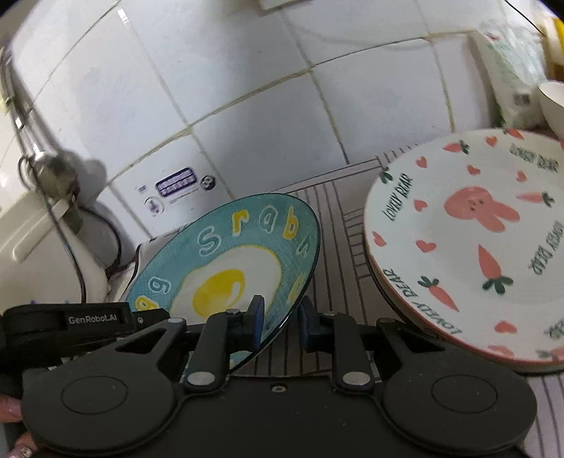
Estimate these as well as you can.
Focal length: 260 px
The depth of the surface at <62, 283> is 23.3 cm.
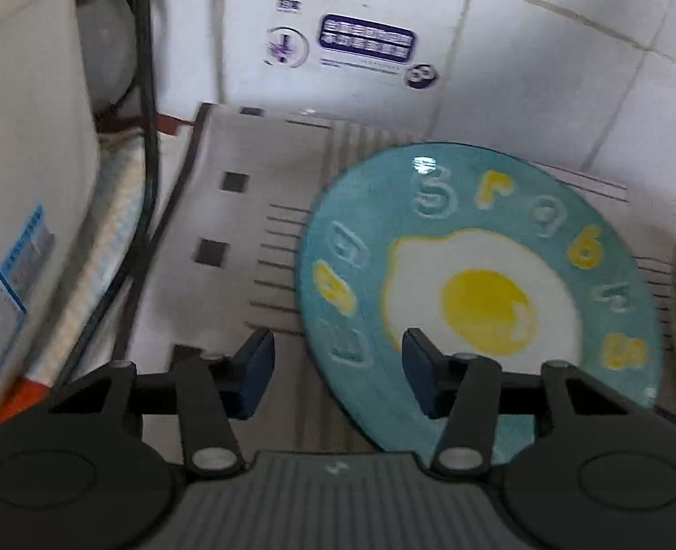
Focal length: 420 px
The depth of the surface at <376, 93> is 23.8 cm.
